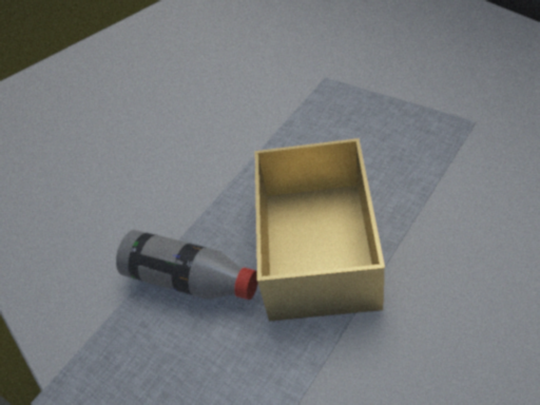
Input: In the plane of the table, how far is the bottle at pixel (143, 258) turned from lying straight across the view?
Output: roughly 21 degrees
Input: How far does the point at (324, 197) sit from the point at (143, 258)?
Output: roughly 21.4 cm
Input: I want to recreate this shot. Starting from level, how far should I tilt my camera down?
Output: roughly 48 degrees
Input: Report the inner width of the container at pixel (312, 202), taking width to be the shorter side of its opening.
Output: roughly 10.5 cm
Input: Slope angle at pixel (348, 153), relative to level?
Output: roughly 90 degrees
